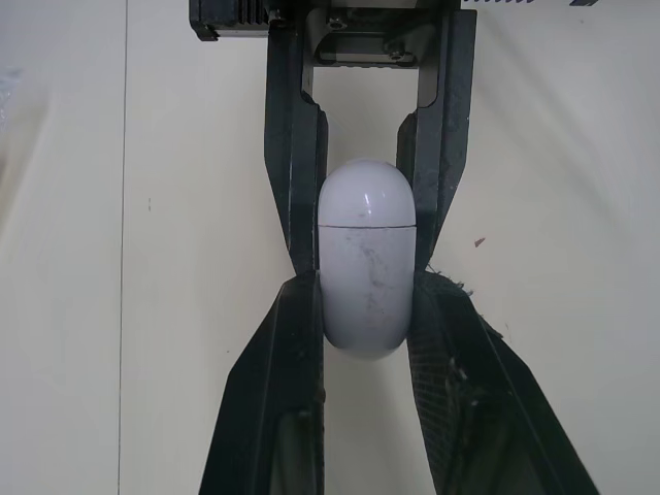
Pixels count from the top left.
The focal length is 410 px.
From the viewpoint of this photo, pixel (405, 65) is 12 centimetres away.
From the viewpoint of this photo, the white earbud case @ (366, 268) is 8 centimetres away.
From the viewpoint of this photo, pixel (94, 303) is 28 centimetres away.
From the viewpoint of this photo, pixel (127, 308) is 27 centimetres away.
